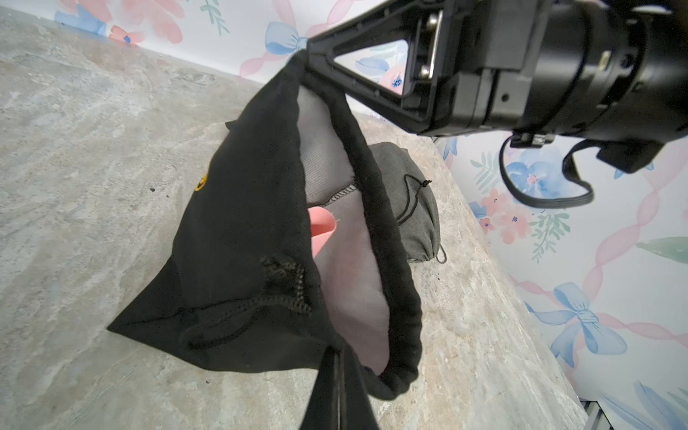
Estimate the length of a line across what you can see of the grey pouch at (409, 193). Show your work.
True size ≈ 20.9 cm
Edge pixels: (392, 143), (431, 258)
Size in the image = sqrt((431 - 392)^2 + (258 - 143)^2) = 121 px
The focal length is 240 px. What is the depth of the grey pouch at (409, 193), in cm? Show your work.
Depth = focal length * true size / size in the image = 240 * 20.9 / 121 = 41.5 cm
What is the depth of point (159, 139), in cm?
30.2
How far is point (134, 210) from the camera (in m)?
0.251
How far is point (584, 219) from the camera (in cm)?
52.3
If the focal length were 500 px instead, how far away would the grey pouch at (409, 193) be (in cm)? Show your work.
Depth = focal length * true size / size in the image = 500 * 20.9 / 121 = 86.4 cm
